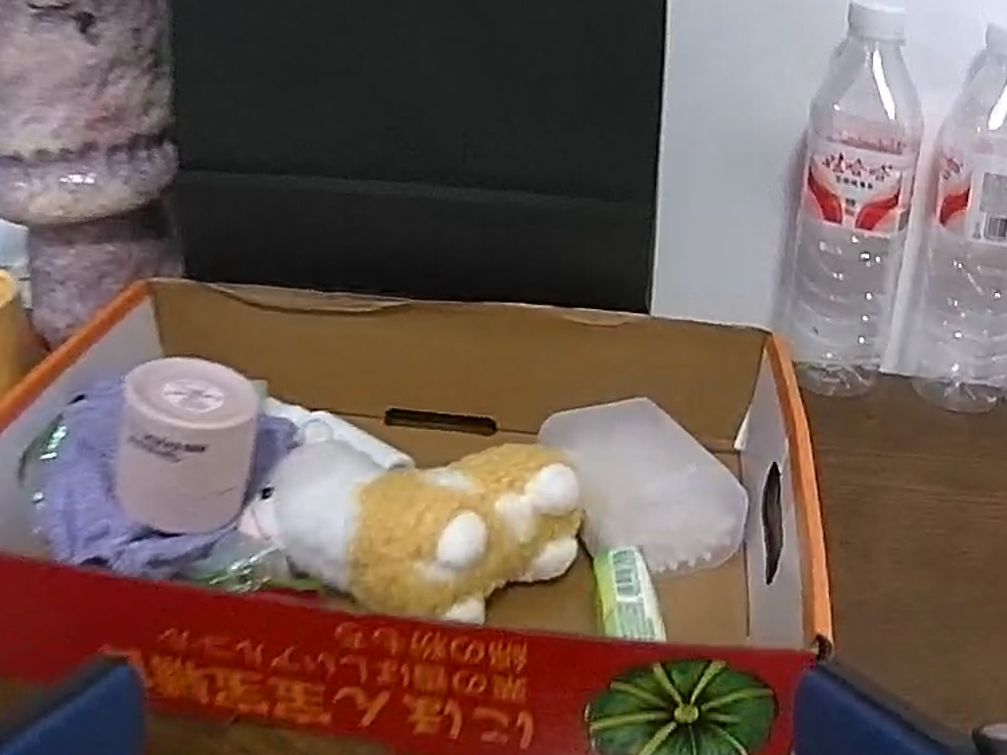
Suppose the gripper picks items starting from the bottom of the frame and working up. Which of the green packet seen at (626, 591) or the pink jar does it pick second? The pink jar
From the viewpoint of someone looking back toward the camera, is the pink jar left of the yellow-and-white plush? No
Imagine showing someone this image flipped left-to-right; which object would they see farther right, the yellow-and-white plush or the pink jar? The pink jar
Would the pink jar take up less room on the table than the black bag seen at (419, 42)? Yes
